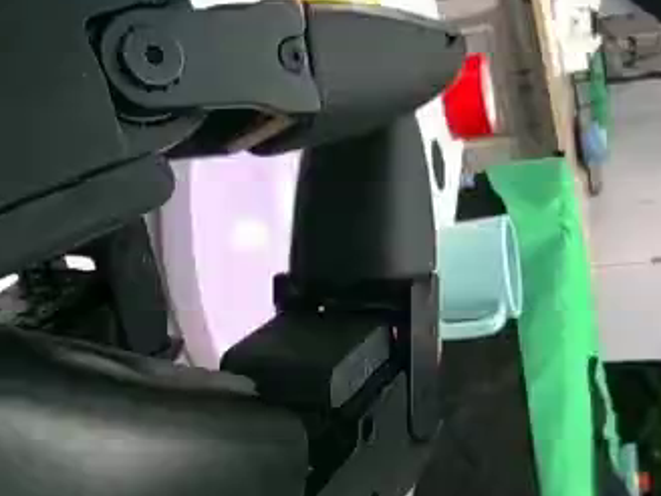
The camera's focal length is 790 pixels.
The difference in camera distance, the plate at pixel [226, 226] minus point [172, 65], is 0.294 m.
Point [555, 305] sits 1.060 m from the camera.
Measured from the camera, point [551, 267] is 1.104 m away.
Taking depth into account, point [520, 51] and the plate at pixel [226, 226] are 1.744 m apart.
